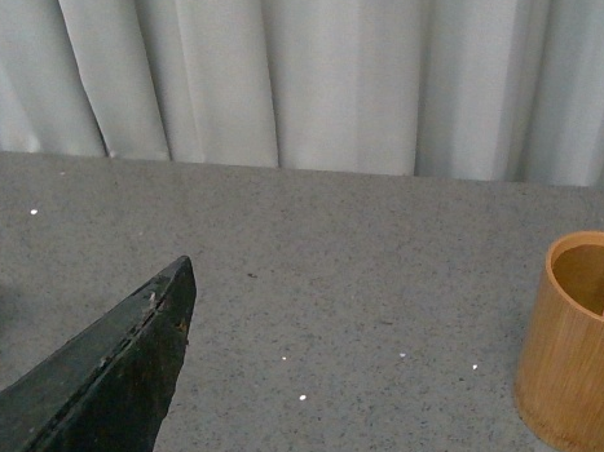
(1) Which way should the gripper move sideways to get away from the bamboo holder seen at [578, 386], left or right?
Solution: left
(2) To narrow the gap to the bamboo holder seen at [578, 386], which vertical direction should the gripper move in the picture?
Solution: down
(3) Is 81 mm of forward travel enough to carry the fingertips beyond the point where they line up with the bamboo holder seen at [578, 386]? Write 1 for yes and 0 for no.
Solution: 0
